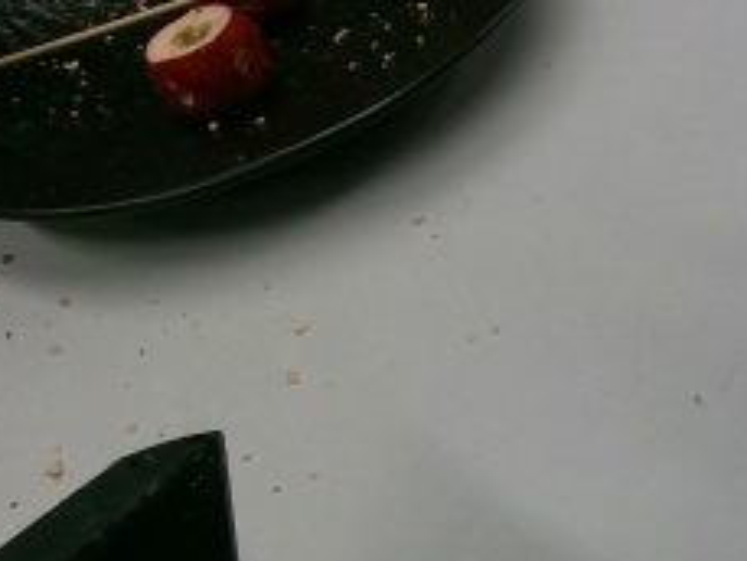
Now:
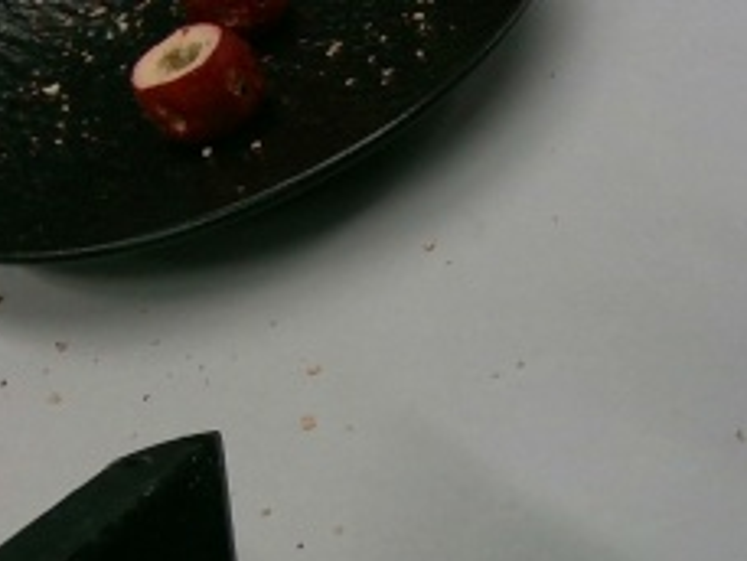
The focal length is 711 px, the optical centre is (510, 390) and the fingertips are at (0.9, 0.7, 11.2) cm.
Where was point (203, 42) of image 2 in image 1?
[214, 21]
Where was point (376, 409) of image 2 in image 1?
[358, 367]
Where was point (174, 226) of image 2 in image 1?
[175, 189]
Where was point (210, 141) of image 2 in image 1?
[217, 116]
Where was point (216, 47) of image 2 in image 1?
[226, 25]
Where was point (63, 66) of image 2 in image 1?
[84, 45]
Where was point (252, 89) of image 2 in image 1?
[259, 68]
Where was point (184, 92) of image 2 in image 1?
[193, 68]
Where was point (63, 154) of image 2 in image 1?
[78, 125]
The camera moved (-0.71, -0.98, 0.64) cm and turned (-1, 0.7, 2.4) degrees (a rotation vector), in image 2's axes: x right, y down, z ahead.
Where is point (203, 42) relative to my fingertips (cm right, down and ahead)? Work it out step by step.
Same point in image 1: (214, 21)
Lens distortion: small
Corrected for the turn = (214, 21) rotated by (1, -0.7, -2.4) degrees = (185, 16)
Shift in y = 16 - 42 = -26 px
Pixels from centre = 16 - 390 = -374 px
Depth = (focal length × move down - pixels from centre × move ahead) / shift = (711 × (-0.98) - (-374) × 0.64) / (-26) = (-696.78 - (-239.36)) / (-26) = -457.42 / (-26) = 17.6 cm
Right of the camera = (x - centre x) × depth / focal length = (203 - 510) × 17.6 / 711 = -7.6 cm
Down from the camera = (y - centre y) × depth / focal length = (42 - 390) × 17.6 / 711 = -8.6 cm
Offset = (right, down, depth) - fingertips = (-7.6, -8.6, 17.6) - (0.9, 0.7, 11.2) = (-8.5, -9.3, 6.4) cm
Between the fingers? no
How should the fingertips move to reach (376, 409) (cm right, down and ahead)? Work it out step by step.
Same point in image 1: (358, 367)
Lens distortion: small
Corrected for the turn = (358, 367) rotated by (1, -0.7, -2.4) degrees = (348, 361)
Shift in y = 361 - 409 = -48 px
Pixels from centre = 361 - 390 = -29 px
Depth = (focal length × move down - pixels from centre × move ahead) / shift = (711 × (-0.98) - (-29) × 0.64) / (-48) = (-696.78 - (-18.56)) / (-48) = -678.22 / (-48) = 14.1 cm
Right of the camera = (x - centre x) × depth / focal length = (376 - 510) × 14.1 / 711 = -2.7 cm
Down from the camera = (y - centre y) × depth / focal length = (409 - 390) × 14.1 / 711 = 0.4 cm
Offset = (right, down, depth) - fingertips = (-2.7, 0.4, 14.1) - (0.9, 0.7, 11.2) = (-3.6, -0.3, 2.9) cm
Between the fingers? no
